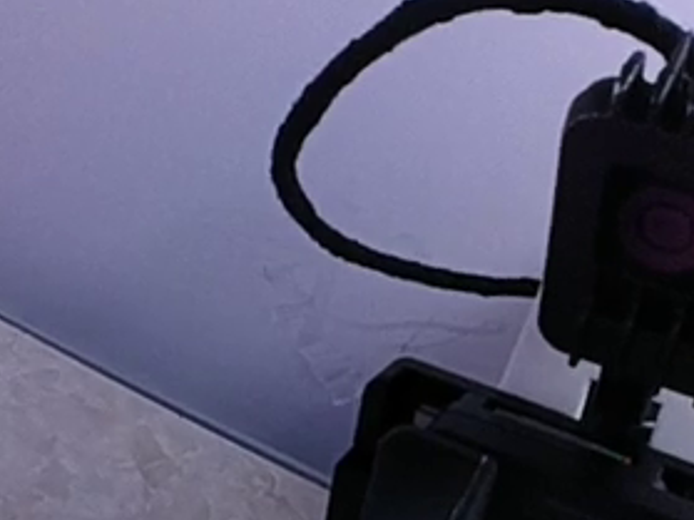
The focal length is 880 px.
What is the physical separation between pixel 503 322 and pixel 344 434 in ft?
0.549

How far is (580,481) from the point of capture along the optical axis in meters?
0.149

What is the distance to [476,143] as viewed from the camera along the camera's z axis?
0.637 metres

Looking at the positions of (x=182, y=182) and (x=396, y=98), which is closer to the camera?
(x=396, y=98)

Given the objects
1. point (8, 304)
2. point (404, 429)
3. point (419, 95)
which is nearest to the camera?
point (404, 429)

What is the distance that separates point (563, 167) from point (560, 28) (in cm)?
51.8

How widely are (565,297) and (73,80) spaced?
0.633 meters

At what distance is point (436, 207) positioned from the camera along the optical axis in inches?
25.89

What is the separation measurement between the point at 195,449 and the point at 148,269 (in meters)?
0.172

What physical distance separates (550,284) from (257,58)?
1.812 ft

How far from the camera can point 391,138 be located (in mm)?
650

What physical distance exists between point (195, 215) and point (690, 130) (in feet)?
2.017

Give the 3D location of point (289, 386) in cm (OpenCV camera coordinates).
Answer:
(-4.8, 10.5, 72.4)

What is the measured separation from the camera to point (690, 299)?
0.124 metres

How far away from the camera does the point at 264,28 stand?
0.648 metres

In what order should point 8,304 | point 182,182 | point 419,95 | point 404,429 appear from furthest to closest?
point 8,304, point 182,182, point 419,95, point 404,429

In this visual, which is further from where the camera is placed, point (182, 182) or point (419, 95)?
point (182, 182)

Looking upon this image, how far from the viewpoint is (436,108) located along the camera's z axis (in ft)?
2.088

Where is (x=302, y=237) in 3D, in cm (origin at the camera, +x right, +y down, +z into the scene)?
(-3.5, -1.8, 68.7)

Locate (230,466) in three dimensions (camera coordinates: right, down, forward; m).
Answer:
(-0.086, 0.148, 0.622)

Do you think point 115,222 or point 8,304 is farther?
point 8,304

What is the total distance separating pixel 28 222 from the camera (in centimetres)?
73.7

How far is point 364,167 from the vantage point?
0.662m
